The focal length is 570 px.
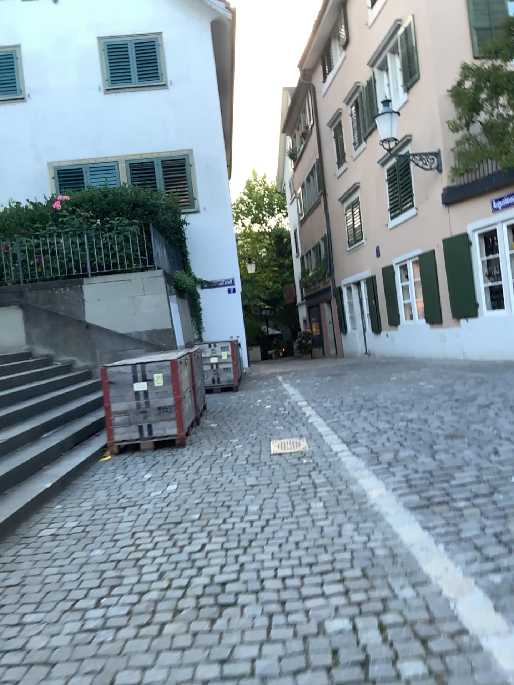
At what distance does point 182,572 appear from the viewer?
3.01 metres

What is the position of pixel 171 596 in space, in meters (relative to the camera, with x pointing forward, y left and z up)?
(2.75, 0.41, -1.26)

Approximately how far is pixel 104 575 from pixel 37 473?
1934 millimetres

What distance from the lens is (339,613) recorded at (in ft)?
8.10

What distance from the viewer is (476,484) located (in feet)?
12.6

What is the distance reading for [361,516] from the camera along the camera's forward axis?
11.7ft

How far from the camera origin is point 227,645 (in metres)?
2.30

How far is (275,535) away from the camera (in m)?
3.41

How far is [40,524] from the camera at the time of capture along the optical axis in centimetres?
389

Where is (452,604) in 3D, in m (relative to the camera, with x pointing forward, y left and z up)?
(2.42, -0.83, -1.14)

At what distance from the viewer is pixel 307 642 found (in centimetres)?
227

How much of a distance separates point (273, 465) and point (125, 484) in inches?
48.8

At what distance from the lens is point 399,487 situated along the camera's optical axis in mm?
4012

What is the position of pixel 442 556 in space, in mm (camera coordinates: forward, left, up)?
(2879, -936, -1116)
